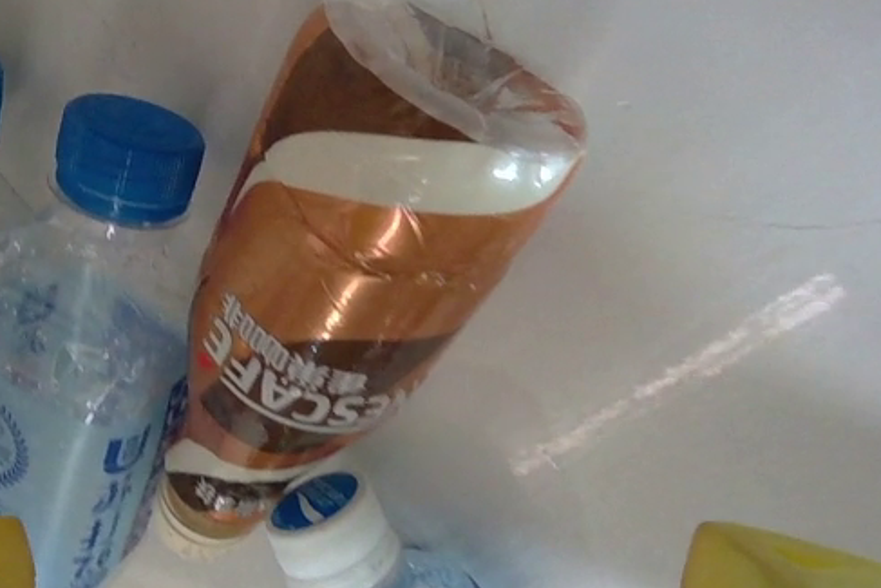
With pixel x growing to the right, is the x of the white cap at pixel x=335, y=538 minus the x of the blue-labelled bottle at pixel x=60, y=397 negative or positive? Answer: positive
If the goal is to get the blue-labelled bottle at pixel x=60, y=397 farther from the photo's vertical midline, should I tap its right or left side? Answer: right
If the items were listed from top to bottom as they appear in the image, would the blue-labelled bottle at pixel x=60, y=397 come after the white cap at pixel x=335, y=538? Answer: no
